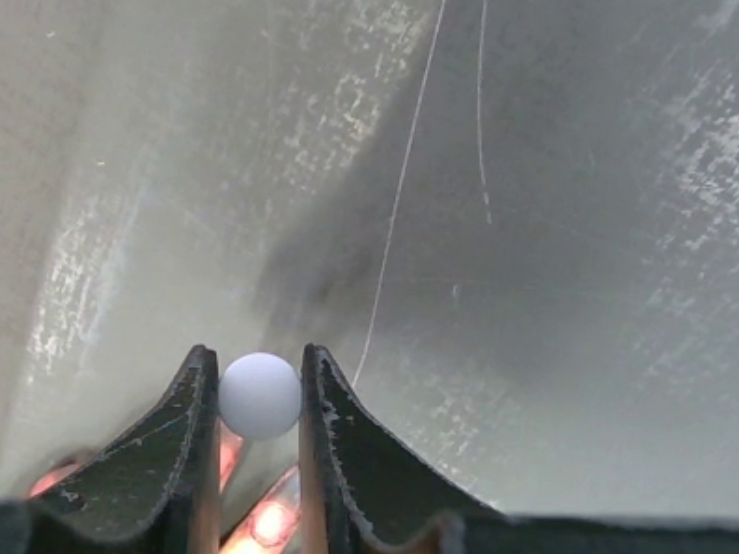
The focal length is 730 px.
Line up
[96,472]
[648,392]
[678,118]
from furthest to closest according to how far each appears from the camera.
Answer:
[648,392] → [678,118] → [96,472]

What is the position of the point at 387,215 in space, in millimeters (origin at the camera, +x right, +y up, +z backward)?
(3, 12, -144)

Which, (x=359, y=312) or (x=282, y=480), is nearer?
(x=359, y=312)

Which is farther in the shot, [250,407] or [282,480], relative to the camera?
[282,480]

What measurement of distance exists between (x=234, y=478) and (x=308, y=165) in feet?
0.307

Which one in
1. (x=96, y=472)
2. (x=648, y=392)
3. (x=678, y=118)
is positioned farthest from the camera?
(x=648, y=392)

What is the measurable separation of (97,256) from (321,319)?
2.25 inches

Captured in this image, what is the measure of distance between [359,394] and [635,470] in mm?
60

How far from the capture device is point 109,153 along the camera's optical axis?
154mm

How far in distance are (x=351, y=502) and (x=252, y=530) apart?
0.125 m

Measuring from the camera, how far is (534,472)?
0.549 feet

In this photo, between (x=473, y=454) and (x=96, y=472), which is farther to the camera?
(x=473, y=454)

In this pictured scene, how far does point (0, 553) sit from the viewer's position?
0.031 meters

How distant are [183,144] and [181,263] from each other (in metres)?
0.030

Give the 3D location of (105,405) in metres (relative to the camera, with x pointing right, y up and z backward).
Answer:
(-0.073, -0.036, -0.197)

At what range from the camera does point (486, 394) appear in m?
0.160

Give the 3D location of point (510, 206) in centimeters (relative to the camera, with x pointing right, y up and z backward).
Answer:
(2.5, 1.3, -13.7)

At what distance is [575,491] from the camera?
6.58 inches

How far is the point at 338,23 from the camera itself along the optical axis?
0.127 m

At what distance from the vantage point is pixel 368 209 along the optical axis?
0.145 meters

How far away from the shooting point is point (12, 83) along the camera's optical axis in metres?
0.151

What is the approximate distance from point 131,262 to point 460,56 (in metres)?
0.090

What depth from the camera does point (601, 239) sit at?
0.135 meters
